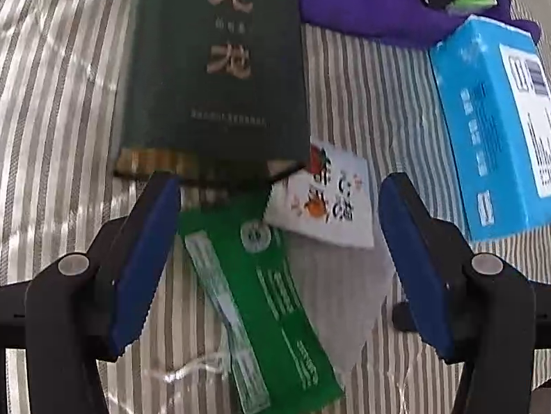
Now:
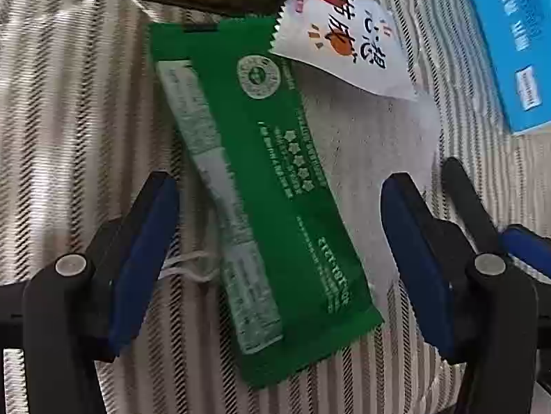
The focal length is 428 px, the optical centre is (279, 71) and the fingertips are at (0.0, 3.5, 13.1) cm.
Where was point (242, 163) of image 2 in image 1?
[243, 297]
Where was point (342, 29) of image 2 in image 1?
[318, 195]
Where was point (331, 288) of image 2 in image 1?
[305, 374]
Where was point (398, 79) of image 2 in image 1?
[363, 227]
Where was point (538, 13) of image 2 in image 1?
[496, 146]
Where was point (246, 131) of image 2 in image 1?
[246, 276]
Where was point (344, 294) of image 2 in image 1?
[314, 377]
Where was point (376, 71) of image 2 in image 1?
[344, 225]
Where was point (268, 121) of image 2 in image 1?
[262, 266]
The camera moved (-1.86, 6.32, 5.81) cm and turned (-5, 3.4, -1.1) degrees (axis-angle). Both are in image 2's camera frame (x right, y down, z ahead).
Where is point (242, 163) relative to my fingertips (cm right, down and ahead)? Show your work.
Same point in image 1: (243, 297)
Lens distortion: too large to triangulate
Estimated depth ≈ 13.3 cm
Right of the camera = (x − centre x) × depth ÷ focal length = (242 − 279) × 13.3 ÷ 428 = -1.1 cm
Down from the camera = (y − centre y) × depth ÷ focal length = (163 − 71) × 13.3 ÷ 428 = 2.9 cm
Offset = (right, down, depth) − fingertips = (-1.1, 2.9, 13.3) − (0.0, 3.5, 13.1) = (-1.1, -0.6, 0.2) cm
Between the fingers? yes
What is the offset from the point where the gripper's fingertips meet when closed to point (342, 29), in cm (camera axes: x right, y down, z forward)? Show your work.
Same point in image 1: (318, 195)
Lens distortion: small
With the camera's turn undone = (318, 195) rotated by (5, -3.4, 1.1) degrees = (290, 156)
Shift in y = 156 − 29 = 127 px
Pixels from centre = 156 − 71 = 85 px
Depth = (focal length × move down − pixels from centre × move ahead) ÷ shift = (428 × 6.32 − 85 × 5.81) ÷ 127 = (2704.96 − 493.85) ÷ 127 = 2211.11 ÷ 127 = 17.4 cm
Right of the camera = (x − centre x) × depth ÷ focal length = (342 − 279) × 17.4 ÷ 428 = 2.6 cm
Down from the camera = (y − centre y) × depth ÷ focal length = (29 − 71) × 17.4 ÷ 428 = -1.7 cm
Offset = (right, down, depth) − fingertips = (2.6, -1.7, 17.4) − (0.0, 3.5, 13.1) = (2.6, -5.2, 4.3) cm
Between the fingers? no
